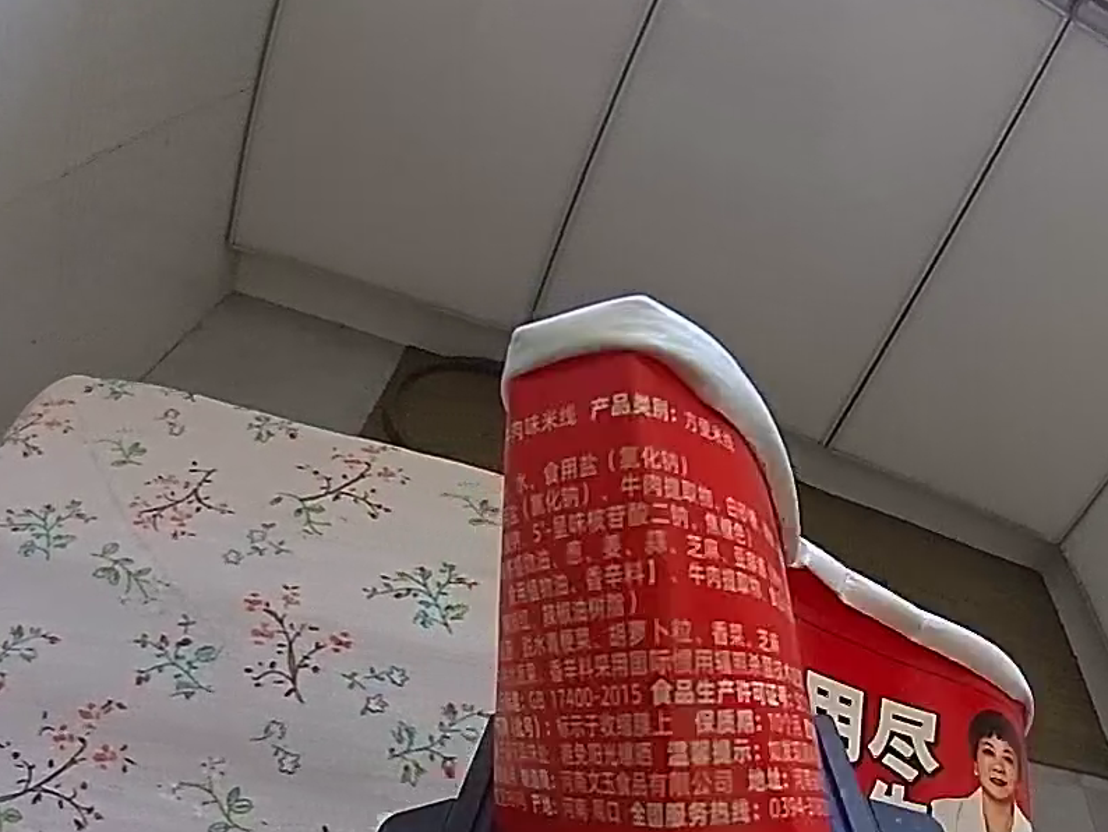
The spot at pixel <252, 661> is 0 inches above the table.
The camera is 12 inches above the table.
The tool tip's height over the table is 8 inches.
